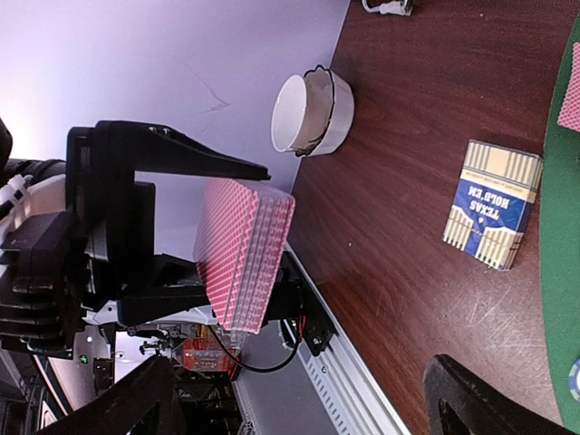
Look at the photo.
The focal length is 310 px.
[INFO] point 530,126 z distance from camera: 18.8 centimeters
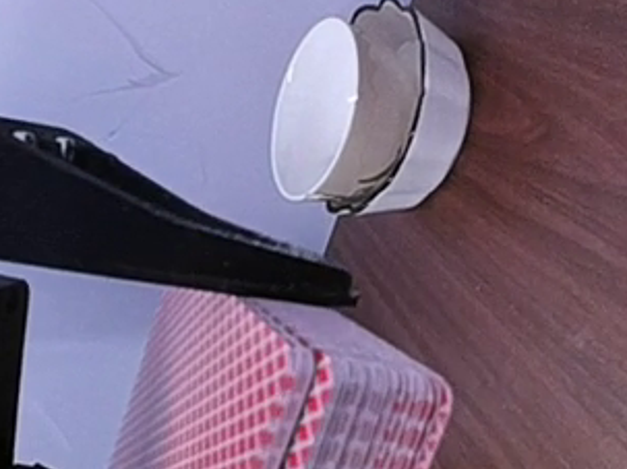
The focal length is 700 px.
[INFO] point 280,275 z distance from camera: 11.7 centimeters
